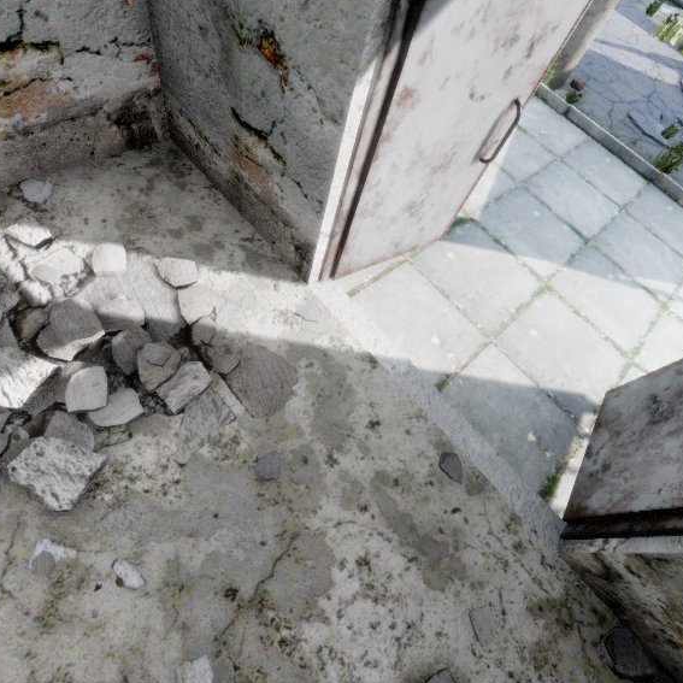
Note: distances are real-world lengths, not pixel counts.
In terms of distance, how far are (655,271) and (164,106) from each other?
16.6 ft

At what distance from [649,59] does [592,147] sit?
4.45 metres

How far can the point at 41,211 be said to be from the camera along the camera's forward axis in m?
2.70

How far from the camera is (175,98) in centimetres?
285

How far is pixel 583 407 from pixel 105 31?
14.0 ft

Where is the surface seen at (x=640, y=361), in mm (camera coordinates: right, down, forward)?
(2718, 185, 3412)

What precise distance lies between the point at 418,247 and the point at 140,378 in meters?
2.36

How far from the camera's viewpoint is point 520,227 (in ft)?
12.9

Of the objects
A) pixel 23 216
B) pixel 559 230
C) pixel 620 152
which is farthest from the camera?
pixel 620 152

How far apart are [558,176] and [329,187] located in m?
3.82

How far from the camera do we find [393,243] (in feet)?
9.85

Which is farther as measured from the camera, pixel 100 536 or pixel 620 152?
pixel 620 152

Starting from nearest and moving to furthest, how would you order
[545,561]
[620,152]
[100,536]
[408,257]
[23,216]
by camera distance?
[100,536]
[545,561]
[23,216]
[408,257]
[620,152]

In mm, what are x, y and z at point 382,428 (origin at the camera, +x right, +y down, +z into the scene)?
(269, 560, 2493)

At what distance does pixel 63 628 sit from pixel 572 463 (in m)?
3.12

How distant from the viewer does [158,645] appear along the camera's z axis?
1.79 m

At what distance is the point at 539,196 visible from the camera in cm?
427

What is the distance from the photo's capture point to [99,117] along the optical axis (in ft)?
9.18

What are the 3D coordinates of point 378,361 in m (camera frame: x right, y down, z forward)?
(0.27, 0.14, 2.72)

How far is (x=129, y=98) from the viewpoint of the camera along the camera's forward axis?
112 inches

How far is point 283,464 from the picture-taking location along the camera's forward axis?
2263 millimetres

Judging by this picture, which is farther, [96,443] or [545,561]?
[545,561]
